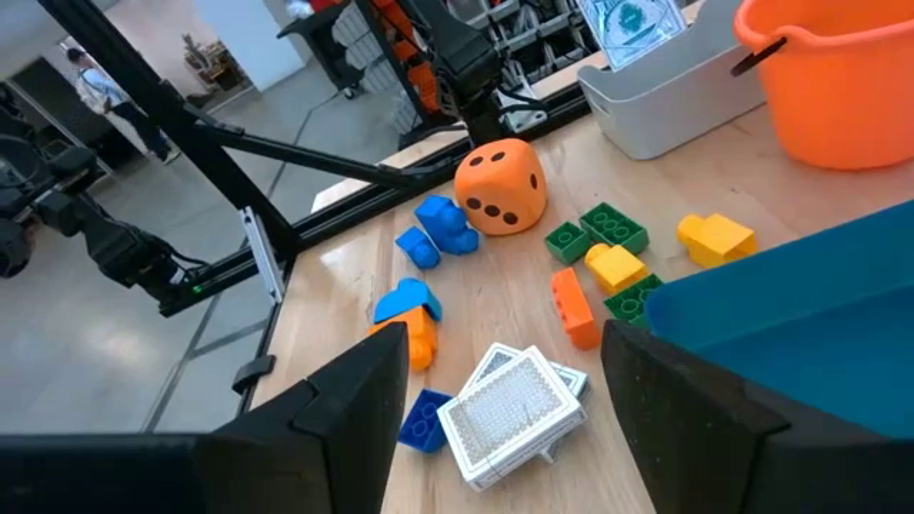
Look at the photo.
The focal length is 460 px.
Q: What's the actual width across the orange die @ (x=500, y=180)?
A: Roughly 4 inches.
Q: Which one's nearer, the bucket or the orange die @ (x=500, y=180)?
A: It's the bucket.
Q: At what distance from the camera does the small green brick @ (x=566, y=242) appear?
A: Looks like 17 inches.
